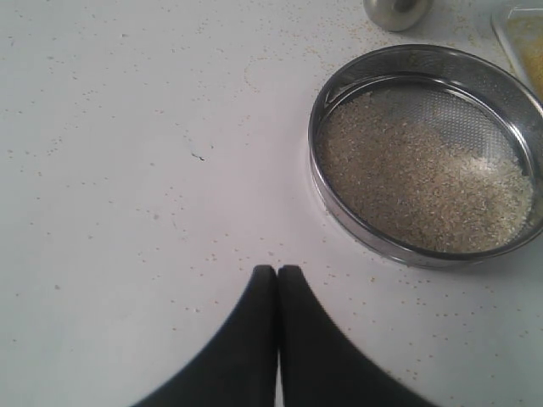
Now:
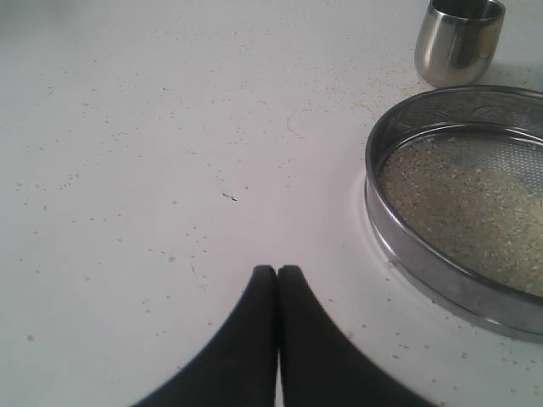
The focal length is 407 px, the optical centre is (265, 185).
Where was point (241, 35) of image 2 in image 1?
out of view
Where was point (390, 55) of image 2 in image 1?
out of view
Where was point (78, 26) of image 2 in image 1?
out of view
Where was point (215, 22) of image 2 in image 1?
out of view
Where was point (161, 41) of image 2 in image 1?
out of view
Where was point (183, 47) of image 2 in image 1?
out of view
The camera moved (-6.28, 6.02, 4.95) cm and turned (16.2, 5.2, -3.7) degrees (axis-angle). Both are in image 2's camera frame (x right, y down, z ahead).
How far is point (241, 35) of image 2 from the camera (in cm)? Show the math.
In image 1: out of view, so can't triangulate
Estimated depth ≈ 43.9 cm
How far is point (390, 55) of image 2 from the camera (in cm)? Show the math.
In image 1: out of view, so can't triangulate
Estimated depth ≈ 39.4 cm
